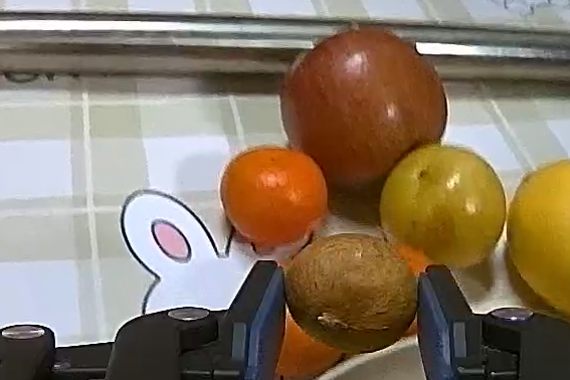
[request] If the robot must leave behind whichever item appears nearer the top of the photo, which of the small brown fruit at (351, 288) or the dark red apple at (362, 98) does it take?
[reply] the small brown fruit
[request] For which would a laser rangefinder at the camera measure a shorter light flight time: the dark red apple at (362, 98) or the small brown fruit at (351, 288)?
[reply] the small brown fruit
